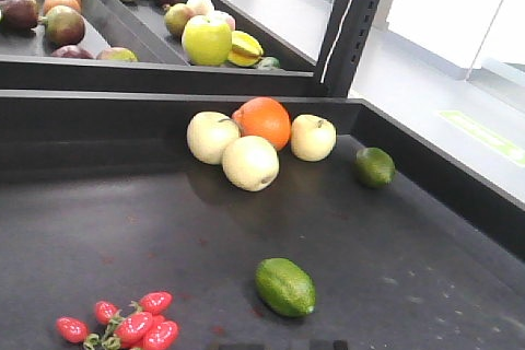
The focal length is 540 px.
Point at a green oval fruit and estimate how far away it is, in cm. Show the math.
Location: (284, 287)
Endpoints: (256, 287), (314, 287)
Size in pixels = 314 − 256 = 58 px
Real size ≈ 6.5 cm
Depth = focal length × real size ÷ size in pixels = 540 × 6.5 ÷ 58 = 60.5 cm
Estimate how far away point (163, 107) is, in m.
0.857
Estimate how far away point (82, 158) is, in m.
0.780
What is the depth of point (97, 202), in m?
0.697
